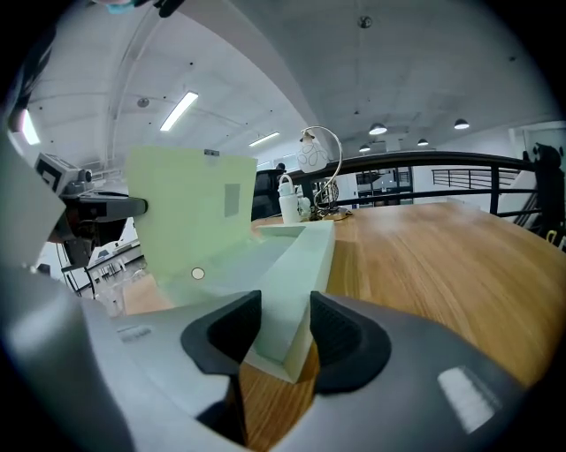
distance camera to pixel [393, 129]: 3.53 m
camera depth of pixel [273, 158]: 4.98 m
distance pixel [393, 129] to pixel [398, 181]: 2.46 m
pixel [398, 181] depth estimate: 4.96 m
